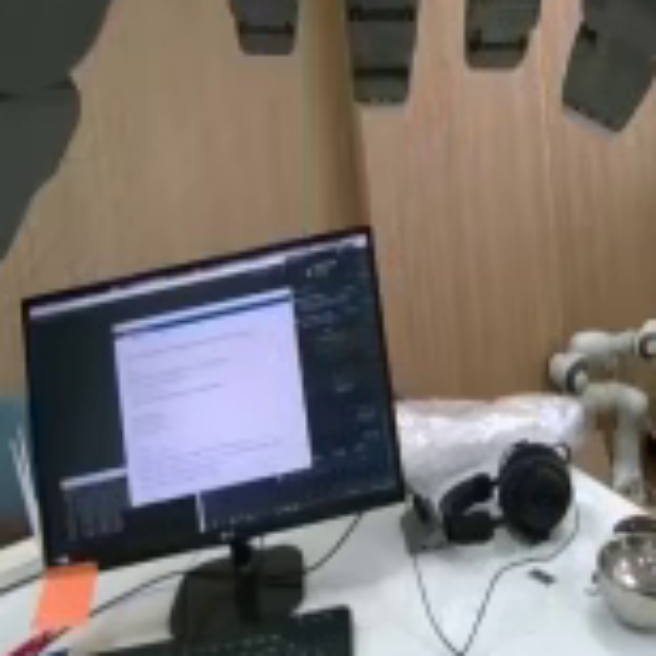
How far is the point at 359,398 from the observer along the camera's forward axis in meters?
0.91

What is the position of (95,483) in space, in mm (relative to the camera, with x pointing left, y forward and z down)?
(350, 896, 176)

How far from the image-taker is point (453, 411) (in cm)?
115.1

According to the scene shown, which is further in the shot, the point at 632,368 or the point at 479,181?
the point at 632,368

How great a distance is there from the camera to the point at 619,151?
2844 mm

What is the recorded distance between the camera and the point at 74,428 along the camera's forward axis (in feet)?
2.95

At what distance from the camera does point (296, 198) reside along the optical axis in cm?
265.5

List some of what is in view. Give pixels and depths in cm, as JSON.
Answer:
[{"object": "black-framed computer monitor", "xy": [215, 402], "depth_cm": 90.2}]

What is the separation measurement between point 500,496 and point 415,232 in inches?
66.69

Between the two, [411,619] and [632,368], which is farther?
[632,368]

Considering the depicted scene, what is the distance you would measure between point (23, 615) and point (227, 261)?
1.899ft

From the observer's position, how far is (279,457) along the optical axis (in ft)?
2.96

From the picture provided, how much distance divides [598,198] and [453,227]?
84.5cm

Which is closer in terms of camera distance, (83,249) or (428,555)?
(428,555)

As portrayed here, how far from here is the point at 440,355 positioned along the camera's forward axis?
260.5 cm

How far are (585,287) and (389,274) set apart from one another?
106.6 centimetres

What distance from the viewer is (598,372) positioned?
2.81 m

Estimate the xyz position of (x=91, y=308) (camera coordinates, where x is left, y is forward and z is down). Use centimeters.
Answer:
(36.3, 90.4, -2.3)
